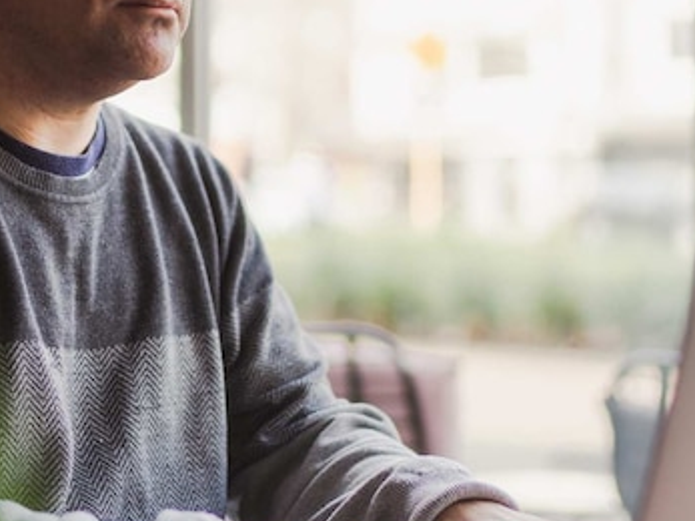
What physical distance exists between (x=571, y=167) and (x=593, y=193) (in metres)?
0.07

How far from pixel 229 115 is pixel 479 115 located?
53 cm

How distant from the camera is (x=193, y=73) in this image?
3182 mm

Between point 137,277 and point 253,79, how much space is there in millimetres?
1736

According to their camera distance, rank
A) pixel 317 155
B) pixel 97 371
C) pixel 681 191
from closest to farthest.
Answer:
1. pixel 97 371
2. pixel 681 191
3. pixel 317 155

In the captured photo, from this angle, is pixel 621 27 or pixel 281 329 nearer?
pixel 281 329

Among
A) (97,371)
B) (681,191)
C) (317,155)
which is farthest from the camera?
(317,155)

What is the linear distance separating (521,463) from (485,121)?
27.2 inches

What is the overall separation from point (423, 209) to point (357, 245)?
0.55 feet

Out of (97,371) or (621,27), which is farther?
(621,27)

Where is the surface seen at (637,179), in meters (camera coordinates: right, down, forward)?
(0.53, -0.15, 2.88)

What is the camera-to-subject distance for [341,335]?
2.98 m

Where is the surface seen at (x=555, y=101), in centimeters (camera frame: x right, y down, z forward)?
(40, -31, 305)

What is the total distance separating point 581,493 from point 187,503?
1.66 m

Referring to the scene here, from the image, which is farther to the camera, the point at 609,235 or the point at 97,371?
the point at 609,235

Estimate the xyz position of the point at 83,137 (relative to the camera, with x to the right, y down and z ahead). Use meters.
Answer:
(-0.27, -0.13, 1.60)

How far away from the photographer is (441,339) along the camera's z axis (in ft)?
10.5

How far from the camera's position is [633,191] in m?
2.90

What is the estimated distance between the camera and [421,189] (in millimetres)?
3196

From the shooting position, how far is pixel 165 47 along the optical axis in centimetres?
156

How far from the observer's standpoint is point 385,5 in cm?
324

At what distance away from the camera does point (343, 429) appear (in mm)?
1500

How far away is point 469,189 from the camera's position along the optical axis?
315cm
